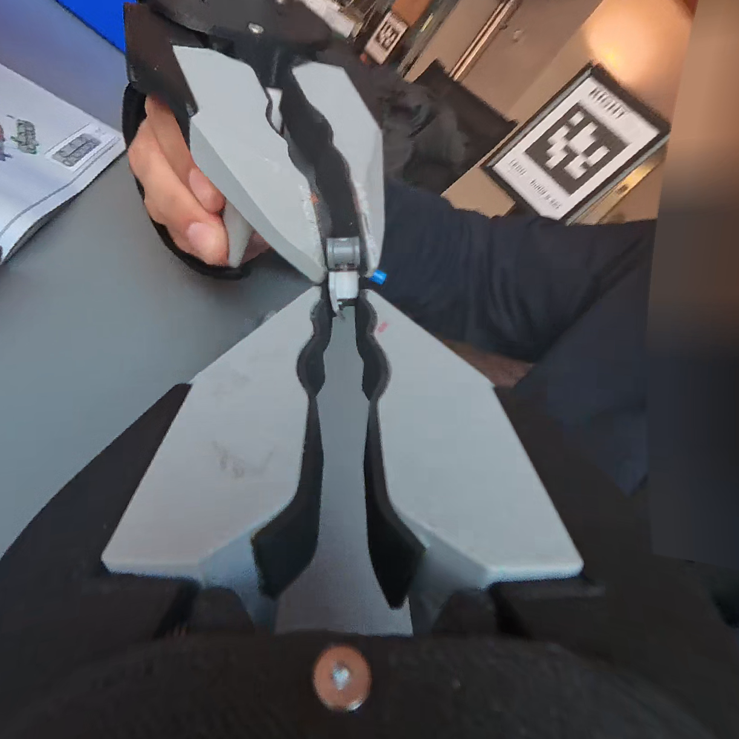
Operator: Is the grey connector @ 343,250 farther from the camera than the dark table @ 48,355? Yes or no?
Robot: No
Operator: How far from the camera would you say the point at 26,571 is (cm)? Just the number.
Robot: 6.3
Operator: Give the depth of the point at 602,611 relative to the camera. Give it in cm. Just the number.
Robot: 6.3
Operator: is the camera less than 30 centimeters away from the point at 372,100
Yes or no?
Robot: Yes
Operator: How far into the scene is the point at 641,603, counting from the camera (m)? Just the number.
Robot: 0.064
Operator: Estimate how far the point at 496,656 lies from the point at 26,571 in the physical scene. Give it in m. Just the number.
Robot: 0.059
